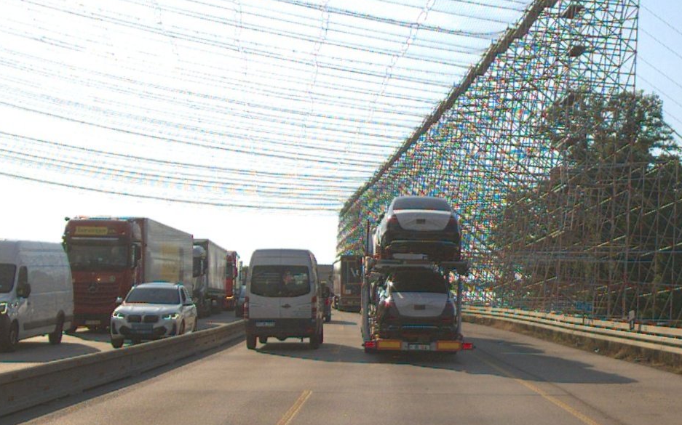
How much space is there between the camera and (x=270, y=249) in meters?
31.3

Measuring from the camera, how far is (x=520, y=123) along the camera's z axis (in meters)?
62.9

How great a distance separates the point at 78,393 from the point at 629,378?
1019cm

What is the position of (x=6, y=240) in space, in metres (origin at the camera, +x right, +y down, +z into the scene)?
(-8.34, 0.71, 30.37)

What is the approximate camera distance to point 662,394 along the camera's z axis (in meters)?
18.0

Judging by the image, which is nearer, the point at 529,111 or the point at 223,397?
the point at 223,397

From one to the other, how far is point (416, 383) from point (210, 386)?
11.6ft

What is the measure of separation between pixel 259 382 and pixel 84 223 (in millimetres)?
22698

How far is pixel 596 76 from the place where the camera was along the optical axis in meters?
58.2

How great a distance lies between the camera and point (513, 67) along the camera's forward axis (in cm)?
6606

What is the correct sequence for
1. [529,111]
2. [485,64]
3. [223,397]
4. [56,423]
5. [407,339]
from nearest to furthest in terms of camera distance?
1. [56,423]
2. [223,397]
3. [407,339]
4. [529,111]
5. [485,64]

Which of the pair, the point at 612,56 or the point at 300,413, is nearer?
the point at 300,413

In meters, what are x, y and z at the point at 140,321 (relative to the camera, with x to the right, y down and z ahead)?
(-5.36, 2.80, 32.03)

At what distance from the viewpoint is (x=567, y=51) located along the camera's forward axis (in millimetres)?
53565

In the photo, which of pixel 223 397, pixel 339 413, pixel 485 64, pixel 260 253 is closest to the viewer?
pixel 339 413

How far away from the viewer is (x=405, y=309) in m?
26.7

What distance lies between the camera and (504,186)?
230ft

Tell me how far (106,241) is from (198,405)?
26047 mm

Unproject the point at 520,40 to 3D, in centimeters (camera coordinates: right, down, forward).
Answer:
(1046, -961, 6876)

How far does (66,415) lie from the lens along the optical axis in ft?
48.6

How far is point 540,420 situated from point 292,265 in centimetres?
1733

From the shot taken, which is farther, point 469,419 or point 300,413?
point 300,413

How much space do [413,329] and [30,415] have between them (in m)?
13.3
